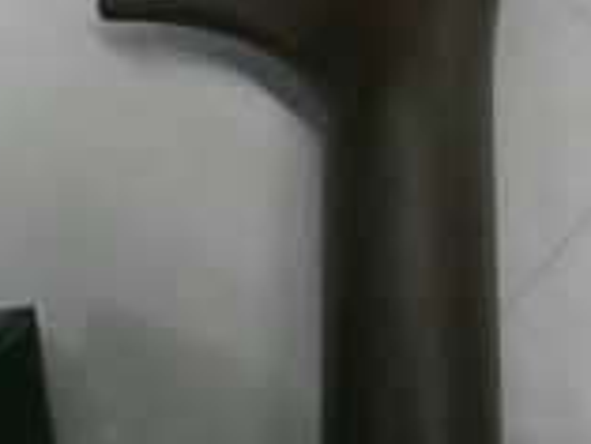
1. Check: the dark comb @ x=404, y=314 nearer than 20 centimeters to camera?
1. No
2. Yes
2. Yes
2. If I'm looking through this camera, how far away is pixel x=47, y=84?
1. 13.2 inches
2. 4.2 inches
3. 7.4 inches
2. 4.2 inches
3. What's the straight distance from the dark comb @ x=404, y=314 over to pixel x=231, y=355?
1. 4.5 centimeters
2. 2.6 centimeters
2. 2.6 centimeters
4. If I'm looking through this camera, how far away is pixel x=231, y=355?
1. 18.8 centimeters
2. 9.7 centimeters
2. 9.7 centimeters
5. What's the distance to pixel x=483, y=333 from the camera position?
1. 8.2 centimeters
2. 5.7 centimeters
1. 8.2 centimeters
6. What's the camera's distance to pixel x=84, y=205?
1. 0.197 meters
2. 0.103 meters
2. 0.103 meters
